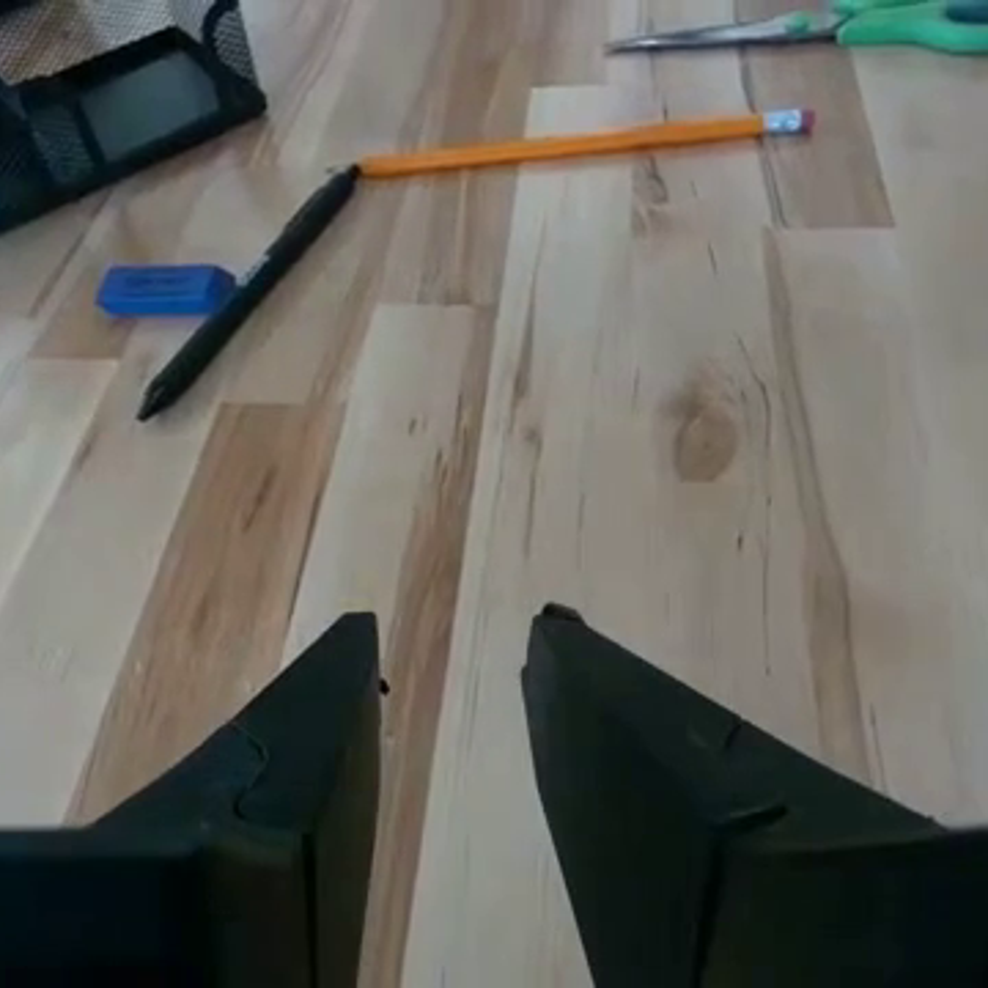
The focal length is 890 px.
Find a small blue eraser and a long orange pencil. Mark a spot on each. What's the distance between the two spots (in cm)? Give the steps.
Small blue eraser: pixel (144, 289), depth ~ 32.4 cm
Long orange pencil: pixel (783, 122), depth ~ 33.6 cm
Gap in the image plane ~ 24.9 cm
Depth gap = 33.6 - 32.4 = 1.2 cm
Straight-line distance = sqrt(gap in the image plane**2 + depth gap**2) = sqrt(24.9**2 + 1.2**2) = 24.9 cm
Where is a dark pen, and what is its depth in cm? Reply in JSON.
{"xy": [308, 223], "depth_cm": 33.5}
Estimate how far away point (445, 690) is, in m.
0.220
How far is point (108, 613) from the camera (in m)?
0.247
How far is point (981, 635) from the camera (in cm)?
20.8
